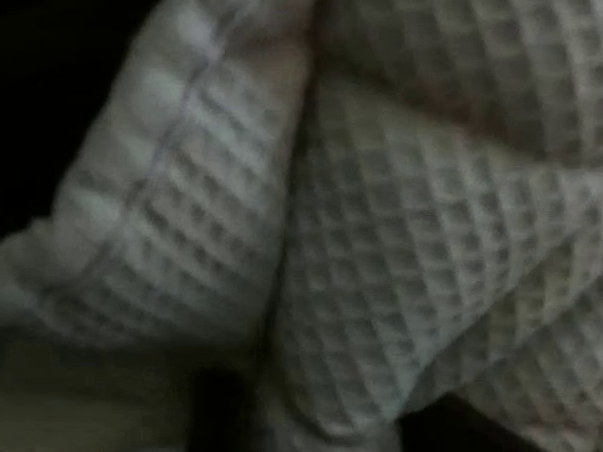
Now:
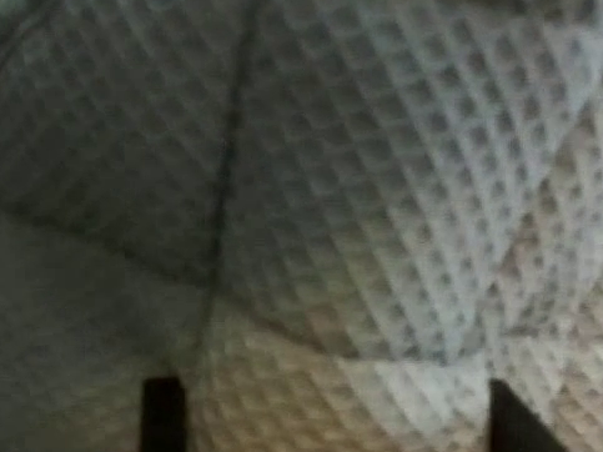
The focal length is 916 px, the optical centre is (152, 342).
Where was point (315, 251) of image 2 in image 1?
moved
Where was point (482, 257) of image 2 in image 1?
moved
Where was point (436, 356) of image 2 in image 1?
moved
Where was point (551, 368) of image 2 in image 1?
moved
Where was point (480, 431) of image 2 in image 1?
moved
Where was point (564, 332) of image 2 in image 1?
moved
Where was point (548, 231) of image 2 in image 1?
moved
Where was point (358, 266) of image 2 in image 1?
moved
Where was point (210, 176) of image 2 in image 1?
moved
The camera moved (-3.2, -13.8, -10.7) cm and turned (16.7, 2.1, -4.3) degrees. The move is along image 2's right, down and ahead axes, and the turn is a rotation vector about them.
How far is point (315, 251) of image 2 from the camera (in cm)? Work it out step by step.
Same point in image 1: it moved, so can't triangulate
Depth ≈ 13.2 cm
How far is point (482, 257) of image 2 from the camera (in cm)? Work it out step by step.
Same point in image 1: it moved, so can't triangulate
Depth ≈ 13.4 cm
